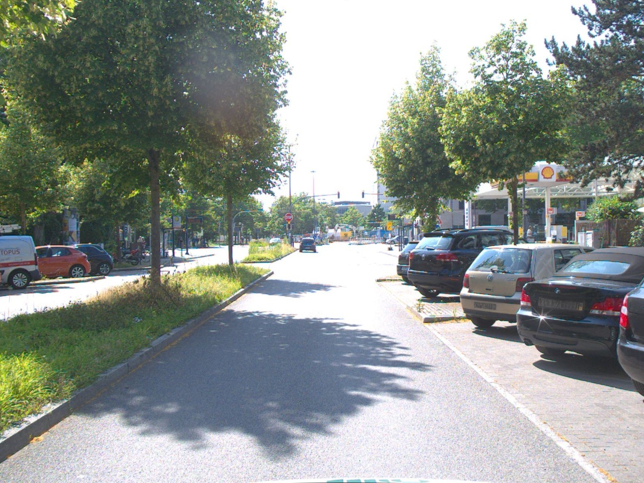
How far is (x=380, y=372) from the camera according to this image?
7.64 metres

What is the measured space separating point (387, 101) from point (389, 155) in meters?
2.54

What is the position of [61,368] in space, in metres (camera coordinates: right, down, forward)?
(-2.47, 1.15, 6.27)

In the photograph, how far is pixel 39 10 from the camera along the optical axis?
392cm

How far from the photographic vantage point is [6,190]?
24492 millimetres

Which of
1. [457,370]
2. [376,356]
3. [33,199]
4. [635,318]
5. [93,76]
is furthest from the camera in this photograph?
[33,199]

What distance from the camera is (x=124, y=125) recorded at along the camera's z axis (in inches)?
507

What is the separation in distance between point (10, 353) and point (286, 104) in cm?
891

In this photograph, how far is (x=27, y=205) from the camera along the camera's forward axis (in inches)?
984

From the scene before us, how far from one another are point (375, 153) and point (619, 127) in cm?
916

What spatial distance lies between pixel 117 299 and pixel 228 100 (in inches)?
171

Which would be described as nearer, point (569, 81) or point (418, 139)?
point (569, 81)

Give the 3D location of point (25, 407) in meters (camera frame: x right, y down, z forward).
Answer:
(-2.36, 1.26, 5.27)

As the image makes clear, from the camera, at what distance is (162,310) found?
11.7 m

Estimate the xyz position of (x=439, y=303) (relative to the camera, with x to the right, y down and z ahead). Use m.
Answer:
(2.75, 1.37, 15.07)

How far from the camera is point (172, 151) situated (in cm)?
1302

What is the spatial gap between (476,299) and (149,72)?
7.02 meters

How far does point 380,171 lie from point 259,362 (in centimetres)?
1848

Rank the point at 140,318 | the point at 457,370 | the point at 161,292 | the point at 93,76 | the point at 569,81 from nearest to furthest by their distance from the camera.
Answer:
1. the point at 457,370
2. the point at 140,318
3. the point at 93,76
4. the point at 161,292
5. the point at 569,81

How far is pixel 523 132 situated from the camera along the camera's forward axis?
14036 mm

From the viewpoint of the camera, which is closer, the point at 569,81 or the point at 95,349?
the point at 95,349

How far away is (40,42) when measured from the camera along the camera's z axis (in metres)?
4.42

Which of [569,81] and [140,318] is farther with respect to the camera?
[569,81]
